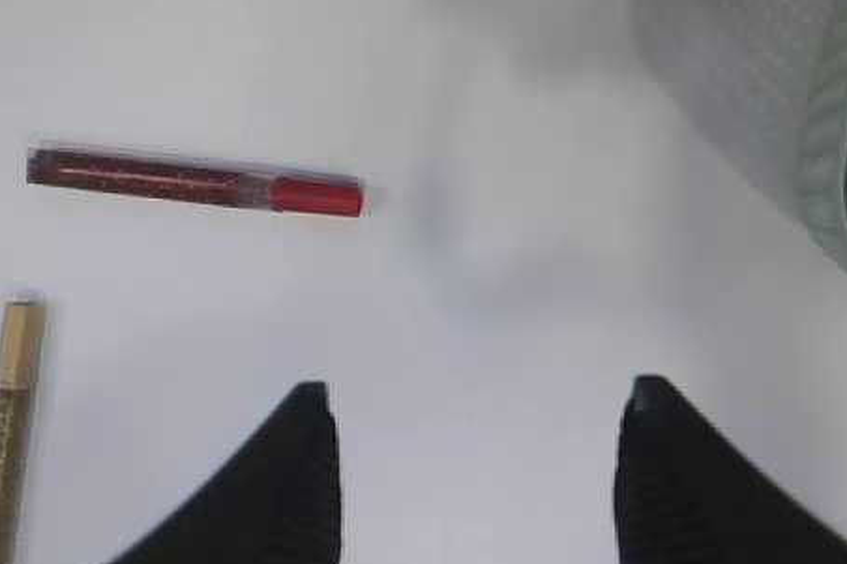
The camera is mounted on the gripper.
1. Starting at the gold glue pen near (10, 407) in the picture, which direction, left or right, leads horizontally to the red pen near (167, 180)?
Right.
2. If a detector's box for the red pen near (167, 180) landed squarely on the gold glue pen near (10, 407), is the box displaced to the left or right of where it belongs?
Left.
